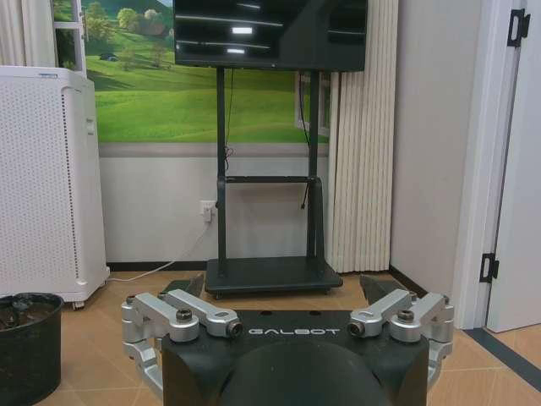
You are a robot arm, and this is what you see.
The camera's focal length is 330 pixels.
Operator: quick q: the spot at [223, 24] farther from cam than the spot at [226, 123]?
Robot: no
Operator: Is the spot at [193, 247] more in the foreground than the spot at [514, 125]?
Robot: no
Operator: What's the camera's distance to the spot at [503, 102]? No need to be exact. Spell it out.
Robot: one hundred twenty-three centimetres
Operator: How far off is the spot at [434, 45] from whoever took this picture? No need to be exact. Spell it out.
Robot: one hundred fifty-two centimetres
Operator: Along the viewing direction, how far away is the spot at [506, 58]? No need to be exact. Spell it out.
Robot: one hundred twenty-two centimetres
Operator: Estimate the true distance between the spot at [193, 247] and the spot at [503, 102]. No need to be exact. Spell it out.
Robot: one hundred sixty-eight centimetres
